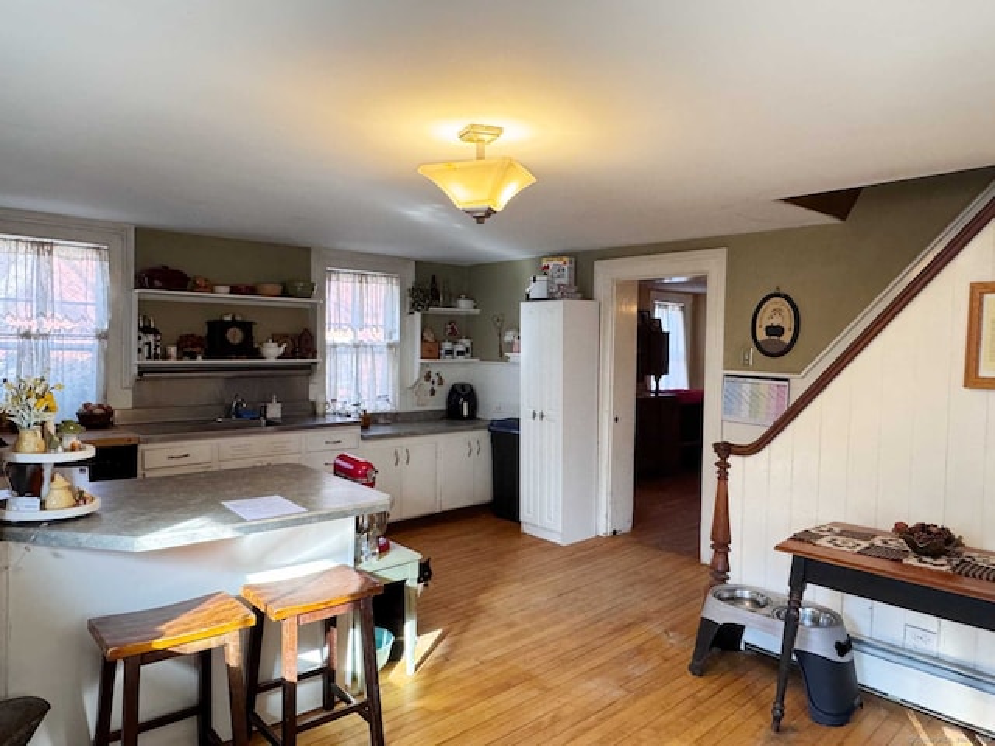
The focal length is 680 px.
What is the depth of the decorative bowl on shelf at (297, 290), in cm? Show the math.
Edge pixels: (283, 287), (314, 289)
Actual size ≈ 24.3 cm
Size in pixels = √((314 − 283)² + (289 − 287)²) = 31 px
Distance = focal length × actual size ÷ size in pixels = 680 × 24.3 ÷ 31 = 533.0 cm
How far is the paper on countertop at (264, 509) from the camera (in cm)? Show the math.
Edge pixels: (222, 502), (306, 511)
Actual size ≈ 31.9 cm
Size in pixels = √((306 − 222)² + (511 − 502)²) = 84 px
Distance = focal length × actual size ÷ size in pixels = 680 × 31.9 ÷ 84 = 258.2 cm
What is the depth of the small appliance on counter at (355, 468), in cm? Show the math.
Edge pixels: (332, 462), (377, 476)
Actual size ≈ 22.0 cm
Size in pixels = √((377 − 332)² + (476 − 462)²) = 47 px
Distance = focal length × actual size ÷ size in pixels = 680 × 22.0 ÷ 47 = 318.3 cm
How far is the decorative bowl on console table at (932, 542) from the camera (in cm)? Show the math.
Edge pixels: (892, 531), (965, 546)
Actual size ≈ 27.9 cm
Size in pixels = √((965 − 892)² + (546 − 531)²) = 75 px
Distance = focal length × actual size ÷ size in pixels = 680 × 27.9 ÷ 75 = 253.0 cm
